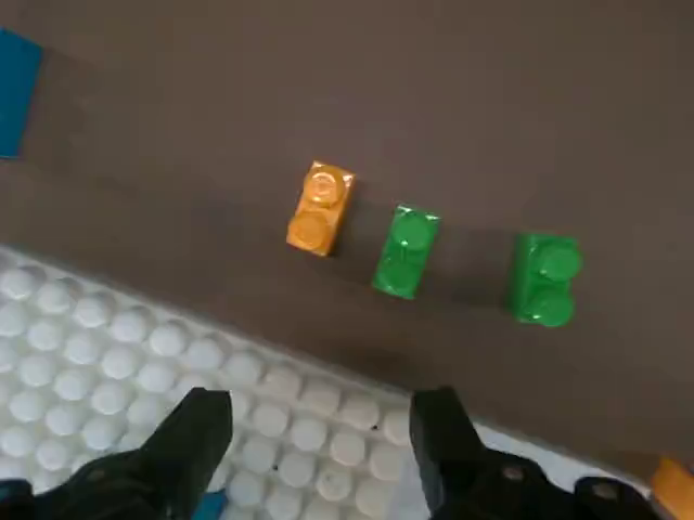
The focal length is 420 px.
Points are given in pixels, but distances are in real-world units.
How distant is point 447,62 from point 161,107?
0.749 feet

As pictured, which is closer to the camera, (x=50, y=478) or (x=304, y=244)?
(x=304, y=244)

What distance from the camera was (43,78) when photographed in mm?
342

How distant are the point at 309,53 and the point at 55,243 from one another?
265 millimetres

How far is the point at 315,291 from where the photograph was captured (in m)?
0.34

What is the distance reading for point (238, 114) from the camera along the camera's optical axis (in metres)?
0.33

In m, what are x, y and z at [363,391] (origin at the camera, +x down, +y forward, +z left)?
(0.096, 0.316, -0.010)

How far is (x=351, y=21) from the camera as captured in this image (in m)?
0.32

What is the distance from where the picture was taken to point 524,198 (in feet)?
1.05

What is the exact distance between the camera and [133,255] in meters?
0.35

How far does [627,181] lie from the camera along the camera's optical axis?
0.31 m

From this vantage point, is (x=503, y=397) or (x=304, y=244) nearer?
(x=304, y=244)

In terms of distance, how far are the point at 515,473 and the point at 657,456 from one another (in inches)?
13.26

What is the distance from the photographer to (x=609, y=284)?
0.32 m

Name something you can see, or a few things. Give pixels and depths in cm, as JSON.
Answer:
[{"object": "orange block", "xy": [319, 209], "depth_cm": 29.0}]

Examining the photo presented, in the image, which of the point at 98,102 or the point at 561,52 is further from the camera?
the point at 98,102

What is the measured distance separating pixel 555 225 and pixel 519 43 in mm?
138

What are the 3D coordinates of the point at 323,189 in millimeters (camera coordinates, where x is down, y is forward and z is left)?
(-50, 279, 18)
